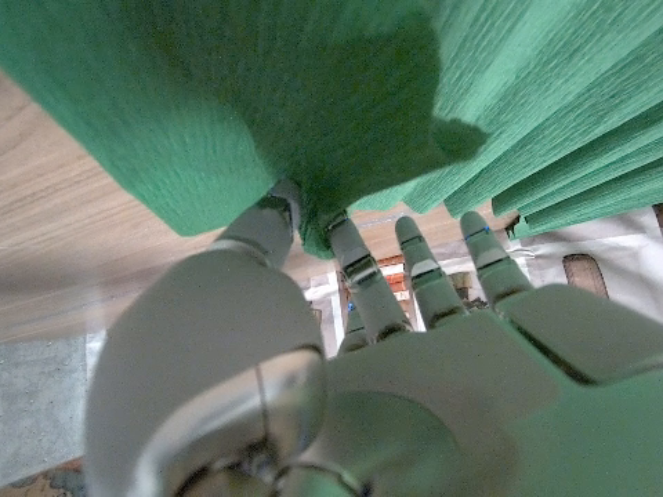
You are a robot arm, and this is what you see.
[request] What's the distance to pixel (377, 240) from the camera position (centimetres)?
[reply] 45.9 cm.
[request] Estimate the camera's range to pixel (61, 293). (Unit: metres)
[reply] 0.395 m.
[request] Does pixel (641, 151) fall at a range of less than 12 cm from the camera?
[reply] Nope.
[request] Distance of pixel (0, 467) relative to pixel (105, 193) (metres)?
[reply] 0.830 m.
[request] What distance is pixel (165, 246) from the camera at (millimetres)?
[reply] 307 mm.
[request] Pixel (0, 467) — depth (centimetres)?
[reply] 64.9 cm.
